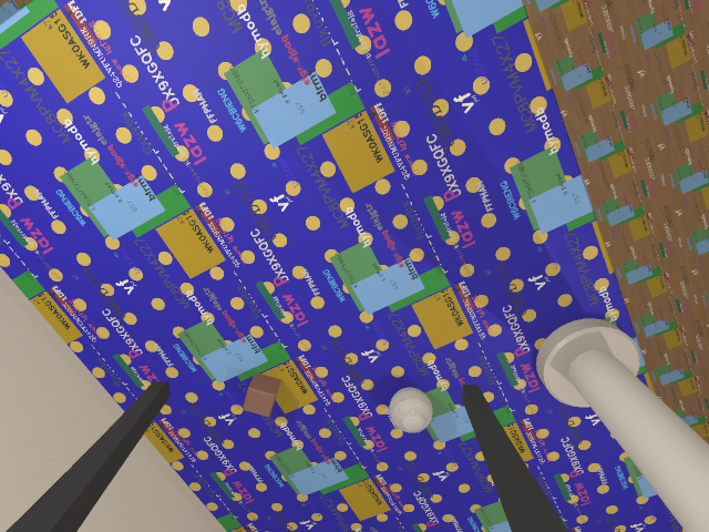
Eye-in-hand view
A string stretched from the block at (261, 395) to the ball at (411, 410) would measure 145 mm.
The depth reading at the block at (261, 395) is 385 mm.
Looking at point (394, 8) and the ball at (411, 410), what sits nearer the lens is point (394, 8).
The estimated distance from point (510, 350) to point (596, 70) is 1034 mm.
